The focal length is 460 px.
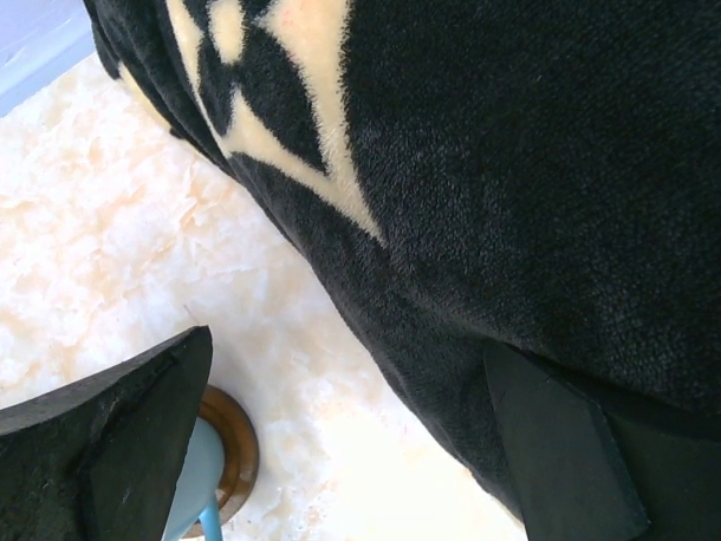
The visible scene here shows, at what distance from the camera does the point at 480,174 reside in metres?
0.102

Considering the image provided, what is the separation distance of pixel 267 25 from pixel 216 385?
282 mm

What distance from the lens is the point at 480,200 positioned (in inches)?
4.09

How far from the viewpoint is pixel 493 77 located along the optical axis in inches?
3.68

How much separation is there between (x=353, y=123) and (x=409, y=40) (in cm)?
2.5

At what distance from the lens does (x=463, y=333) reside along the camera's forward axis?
13.6 centimetres

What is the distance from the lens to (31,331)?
0.372 meters

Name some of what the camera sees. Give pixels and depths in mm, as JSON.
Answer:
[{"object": "blue cup", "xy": [195, 473], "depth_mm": 277}]

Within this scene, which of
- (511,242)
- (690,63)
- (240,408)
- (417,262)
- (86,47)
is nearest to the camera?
(690,63)

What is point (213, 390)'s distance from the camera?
0.342 metres

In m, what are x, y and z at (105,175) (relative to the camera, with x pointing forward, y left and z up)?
(0.380, 0.210, 0.079)

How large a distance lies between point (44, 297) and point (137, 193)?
0.377 feet

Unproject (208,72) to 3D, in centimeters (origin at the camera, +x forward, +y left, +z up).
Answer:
(16.6, 5.5, 7.1)

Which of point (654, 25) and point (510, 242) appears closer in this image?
point (654, 25)

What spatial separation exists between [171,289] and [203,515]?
6.54 inches

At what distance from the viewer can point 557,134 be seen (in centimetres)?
8.9

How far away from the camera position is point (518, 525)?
31.1 centimetres

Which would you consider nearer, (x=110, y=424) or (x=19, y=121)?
(x=110, y=424)
